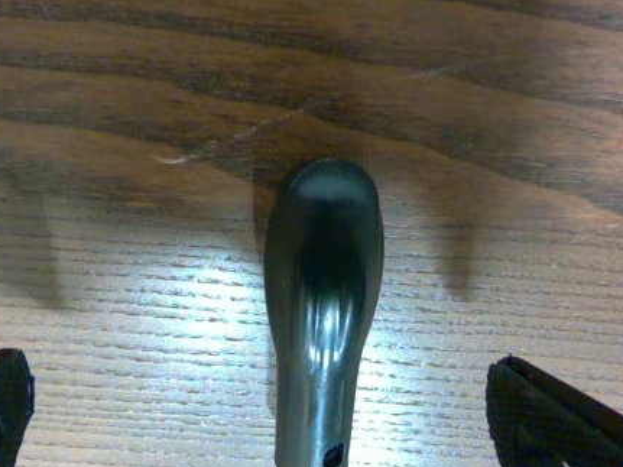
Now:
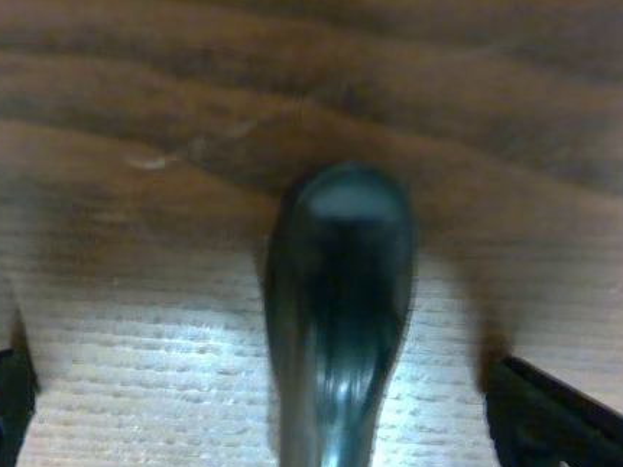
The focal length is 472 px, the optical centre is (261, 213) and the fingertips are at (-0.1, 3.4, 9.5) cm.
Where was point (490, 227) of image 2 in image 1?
[446, 212]
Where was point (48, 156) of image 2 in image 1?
[92, 155]
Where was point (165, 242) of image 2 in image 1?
[183, 225]
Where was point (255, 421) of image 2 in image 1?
[257, 383]
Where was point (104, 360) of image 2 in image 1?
[130, 328]
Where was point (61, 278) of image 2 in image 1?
[97, 256]
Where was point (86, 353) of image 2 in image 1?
[114, 321]
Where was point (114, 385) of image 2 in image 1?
[138, 350]
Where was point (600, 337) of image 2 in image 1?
[546, 307]
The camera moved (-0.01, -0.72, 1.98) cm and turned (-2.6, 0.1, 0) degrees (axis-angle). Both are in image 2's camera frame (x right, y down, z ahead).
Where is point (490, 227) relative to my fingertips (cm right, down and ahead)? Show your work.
Same point in image 1: (446, 212)
Lens distortion: small
With the camera's turn undone = (446, 212) rotated by (2.6, -0.1, 0) degrees = (445, 191)
Parallax in x = 445 − 490 = -45 px
Pixels from centre = 445 − 261 = 184 px
Depth = (focal length × move right − pixels from centre × move ahead) ÷ parallax = (472 × (-0.01) − 184 × 1.98) ÷ (-45) = (-4.72 − 364.32) ÷ (-45) = -369.04 ÷ (-45) = 8.2 cm
Right of the camera = (x − centre x) × depth ÷ focal length = (490 − 261) × 8.2 ÷ 472 = 4.0 cm
Down from the camera = (y − centre y) × depth ÷ focal length = (227 − 213) × 8.2 ÷ 472 = 0.2 cm
From the fingertips = (right, down, depth) − fingertips = (4.0, 0.2, 8.2) − (-0.1, 3.4, 9.5) = (4.1, -3.2, -1.3) cm
If I closed now, would that point be between the fingertips? no
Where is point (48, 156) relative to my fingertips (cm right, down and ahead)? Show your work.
Same point in image 1: (92, 155)
Lens distortion: small
With the camera's turn undone = (92, 155) rotated by (2.6, -0.1, 0) degrees = (90, 133)
Parallax in x = 90 − 48 = 42 px
Pixels from centre = 90 − 261 = -171 px
Depth = (focal length × move right − pixels from centre × move ahead) ÷ parallax = (472 × (-0.01) − (-171) × 1.98) ÷ 42 = (-4.72 − (-338.58)) ÷ 42 = 333.86 ÷ 42 = 7.9 cm
Right of the camera = (x − centre x) × depth ÷ focal length = (48 − 261) × 7.9 ÷ 472 = -3.6 cm
Down from the camera = (y − centre y) × depth ÷ focal length = (156 − 213) × 7.9 ÷ 472 = -1.0 cm
From the fingertips = (right, down, depth) − fingertips = (-3.6, -1.0, 7.9) − (-0.1, 3.4, 9.5) = (-3.5, -4.4, -1.6) cm
If I closed now, would that point be between the fingertips? no
